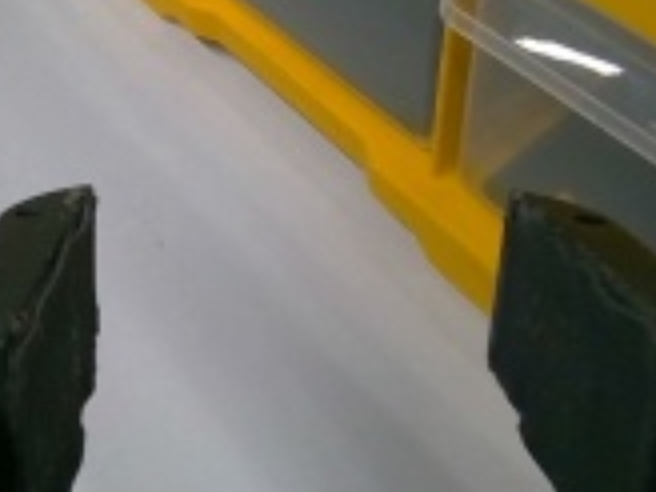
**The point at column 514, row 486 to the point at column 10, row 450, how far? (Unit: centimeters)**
17.1 cm

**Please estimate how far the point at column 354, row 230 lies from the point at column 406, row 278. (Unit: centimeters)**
2.2 cm

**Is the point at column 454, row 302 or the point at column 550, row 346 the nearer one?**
The point at column 550, row 346

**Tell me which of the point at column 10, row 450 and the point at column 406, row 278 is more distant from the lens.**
The point at column 406, row 278

